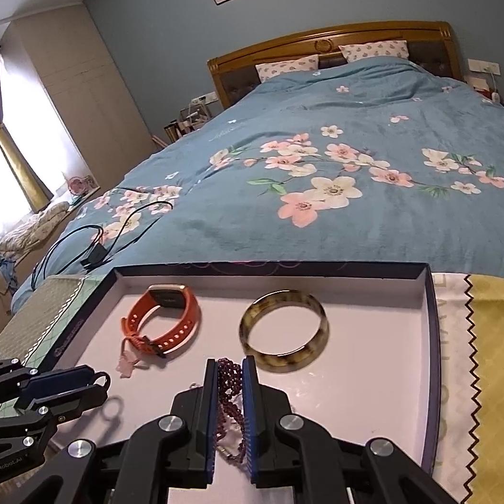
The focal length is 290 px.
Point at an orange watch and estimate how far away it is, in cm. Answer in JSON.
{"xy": [160, 295], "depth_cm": 25.6}
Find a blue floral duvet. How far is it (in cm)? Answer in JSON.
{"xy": [381, 158], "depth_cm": 53.0}
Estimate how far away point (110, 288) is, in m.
0.304
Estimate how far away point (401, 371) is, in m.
0.148
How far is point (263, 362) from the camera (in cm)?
18.6
